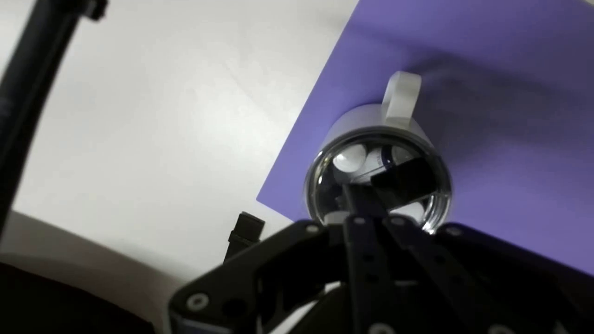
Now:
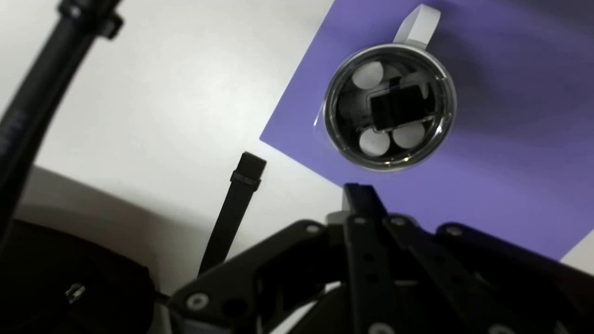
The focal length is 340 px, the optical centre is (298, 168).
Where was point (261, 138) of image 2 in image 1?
[258, 199]
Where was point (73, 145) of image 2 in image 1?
[77, 203]
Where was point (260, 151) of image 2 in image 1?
[258, 212]
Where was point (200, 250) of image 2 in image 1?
hidden
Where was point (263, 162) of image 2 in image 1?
[261, 223]
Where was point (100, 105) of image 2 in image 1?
[100, 166]
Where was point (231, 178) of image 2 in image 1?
[229, 238]
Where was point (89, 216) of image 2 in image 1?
[95, 270]
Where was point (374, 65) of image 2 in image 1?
[356, 148]
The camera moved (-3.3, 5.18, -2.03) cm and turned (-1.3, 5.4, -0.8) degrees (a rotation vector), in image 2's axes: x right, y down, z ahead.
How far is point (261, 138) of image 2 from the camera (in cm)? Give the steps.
Same point in image 1: (258, 199)
Lens distortion: small
Corrected for the turn = (258, 199) rotated by (1.3, -5.4, 0.8) degrees = (225, 191)
Shift in y = 191 − 138 = 53 px
Pixels from centre = 191 − 168 = 23 px
Depth = (focal length × move down − pixels from centre × move ahead) / shift = (340 × 5.18 − 23 × (-2.03)) / 53 = (1761.2 − (-46.69)) / 53 = 1807.89 / 53 = 34.1 cm
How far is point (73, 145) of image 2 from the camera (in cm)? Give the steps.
Same point in image 1: (77, 203)
Lens distortion: small
Corrected for the turn = (77, 203) rotated by (1.3, -5.4, 0.8) degrees = (28, 194)
Shift in y = 194 − 145 = 49 px
Pixels from centre = 194 − 168 = 26 px
Depth = (focal length × move down − pixels from centre × move ahead) / shift = (340 × 5.18 − 26 × (-2.03)) / 49 = (1761.2 − (-52.78)) / 49 = 1813.98 / 49 = 37.0 cm
